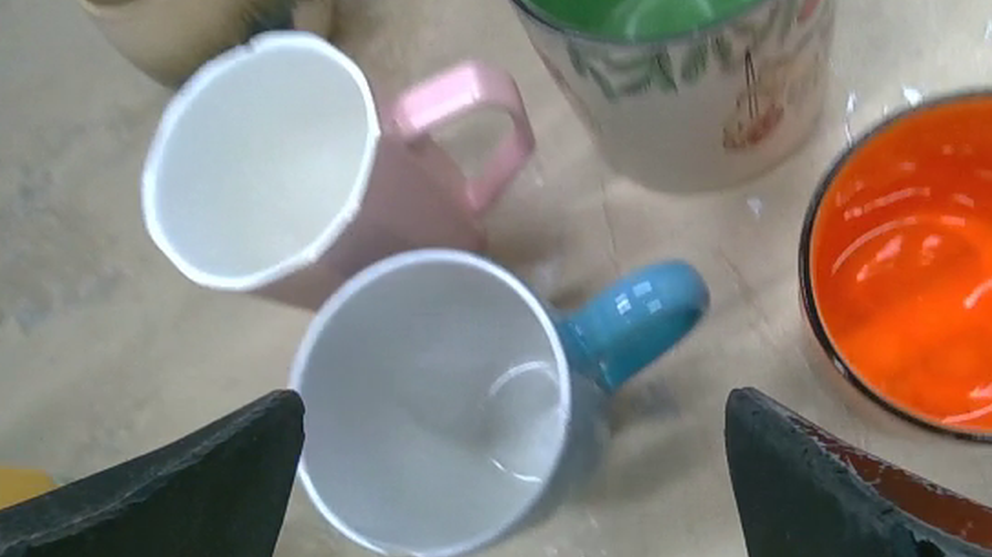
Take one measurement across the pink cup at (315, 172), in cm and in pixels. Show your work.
True size ≈ 11.6 cm
Edge pixels: (151, 145), (492, 202)
Size in pixels = √((492 - 151)² + (202 - 145)²) = 346 px
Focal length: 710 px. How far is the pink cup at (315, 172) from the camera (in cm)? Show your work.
Depth = focal length · true size / size in pixels = 710 · 11.6 / 346 = 23.8 cm
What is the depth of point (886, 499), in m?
0.09
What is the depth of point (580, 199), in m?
0.30
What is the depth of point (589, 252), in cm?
29.4
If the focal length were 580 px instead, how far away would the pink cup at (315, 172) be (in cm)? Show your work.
Depth = focal length · true size / size in pixels = 580 · 11.6 / 346 = 19.4 cm
